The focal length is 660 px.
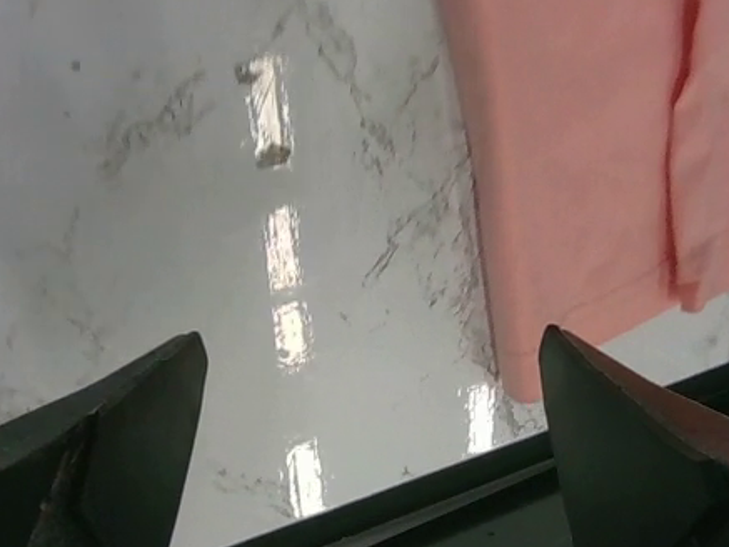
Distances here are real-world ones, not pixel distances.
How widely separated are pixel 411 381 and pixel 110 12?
0.521ft

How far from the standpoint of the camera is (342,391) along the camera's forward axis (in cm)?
23.7

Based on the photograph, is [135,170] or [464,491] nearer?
[135,170]

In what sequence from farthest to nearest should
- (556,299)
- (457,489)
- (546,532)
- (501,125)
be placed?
(546,532), (457,489), (556,299), (501,125)

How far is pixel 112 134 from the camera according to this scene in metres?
0.177

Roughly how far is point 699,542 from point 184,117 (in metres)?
0.160

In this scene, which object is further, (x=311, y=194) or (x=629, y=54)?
(x=629, y=54)

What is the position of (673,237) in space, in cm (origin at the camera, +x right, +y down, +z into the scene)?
(13.2, -1.5, 27.6)

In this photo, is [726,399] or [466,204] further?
[726,399]

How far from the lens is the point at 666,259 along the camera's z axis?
11.02 inches

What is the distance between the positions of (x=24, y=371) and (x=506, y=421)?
0.186m

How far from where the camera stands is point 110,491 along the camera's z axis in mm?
97

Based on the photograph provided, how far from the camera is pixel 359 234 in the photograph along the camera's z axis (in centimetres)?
21.9

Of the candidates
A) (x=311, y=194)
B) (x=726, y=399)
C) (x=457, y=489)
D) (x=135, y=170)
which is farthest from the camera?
(x=726, y=399)

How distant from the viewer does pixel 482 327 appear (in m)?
0.257

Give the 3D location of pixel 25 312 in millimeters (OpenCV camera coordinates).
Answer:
(-94, 11, 182)

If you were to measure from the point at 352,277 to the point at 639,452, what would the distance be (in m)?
0.142

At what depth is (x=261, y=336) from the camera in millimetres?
216

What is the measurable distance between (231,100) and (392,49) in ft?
0.177

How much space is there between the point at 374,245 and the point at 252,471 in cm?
9.0

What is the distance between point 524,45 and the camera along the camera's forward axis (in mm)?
223

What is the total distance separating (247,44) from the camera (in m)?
0.184

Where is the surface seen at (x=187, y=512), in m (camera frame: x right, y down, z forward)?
(-0.061, 0.082, 0.225)
